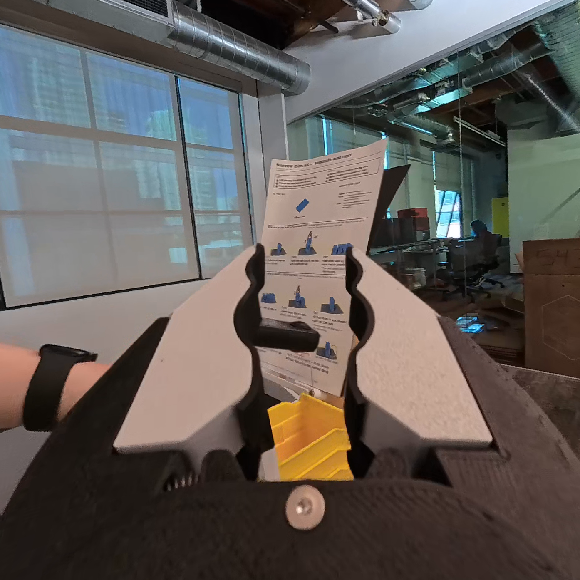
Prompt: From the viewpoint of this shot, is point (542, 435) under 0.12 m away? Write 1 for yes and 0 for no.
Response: 1

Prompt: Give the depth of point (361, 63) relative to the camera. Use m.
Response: About 2.87 m

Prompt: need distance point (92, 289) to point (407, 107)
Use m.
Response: About 4.20 m

